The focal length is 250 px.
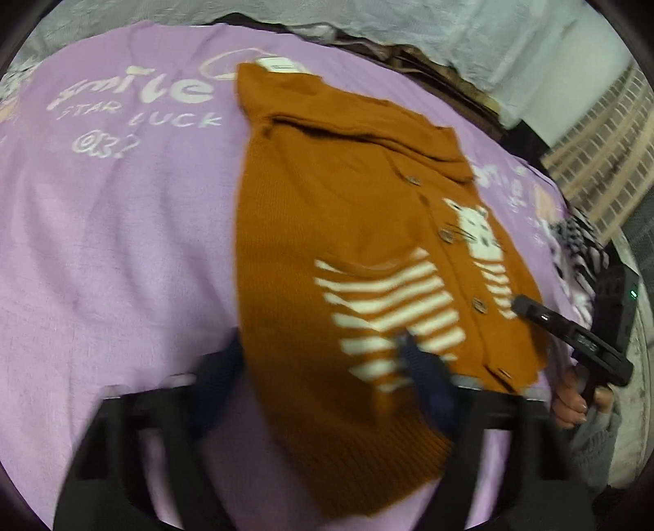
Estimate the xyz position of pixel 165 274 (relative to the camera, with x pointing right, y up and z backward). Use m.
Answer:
(-0.077, -0.003, -0.105)

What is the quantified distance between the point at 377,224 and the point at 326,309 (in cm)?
7.5

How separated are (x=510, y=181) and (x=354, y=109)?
37.6 cm

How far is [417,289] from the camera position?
142 millimetres

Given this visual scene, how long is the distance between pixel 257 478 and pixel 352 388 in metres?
0.059

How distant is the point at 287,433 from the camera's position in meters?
0.086

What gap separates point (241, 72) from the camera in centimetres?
20.7

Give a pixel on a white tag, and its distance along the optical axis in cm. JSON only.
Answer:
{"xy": [282, 65], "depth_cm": 28.0}

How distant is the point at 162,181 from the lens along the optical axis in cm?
12.7

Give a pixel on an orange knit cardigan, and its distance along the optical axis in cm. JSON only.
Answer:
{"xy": [348, 213], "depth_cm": 15.9}

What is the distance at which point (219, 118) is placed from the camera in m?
0.178

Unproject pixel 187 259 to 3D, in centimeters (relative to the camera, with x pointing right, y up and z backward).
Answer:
(-6.8, 0.4, -11.3)

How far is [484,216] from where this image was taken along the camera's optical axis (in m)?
0.236

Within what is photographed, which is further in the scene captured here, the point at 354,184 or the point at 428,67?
the point at 428,67

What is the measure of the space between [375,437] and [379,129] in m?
0.266

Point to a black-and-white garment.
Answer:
[581, 245]

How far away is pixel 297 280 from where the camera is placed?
0.394ft

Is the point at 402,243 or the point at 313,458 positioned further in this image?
the point at 402,243

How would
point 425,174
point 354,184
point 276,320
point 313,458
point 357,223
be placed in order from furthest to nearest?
point 425,174
point 354,184
point 357,223
point 276,320
point 313,458

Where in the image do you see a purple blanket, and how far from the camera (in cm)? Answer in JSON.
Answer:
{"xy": [123, 229], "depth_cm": 10.2}

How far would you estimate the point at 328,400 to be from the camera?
0.315ft
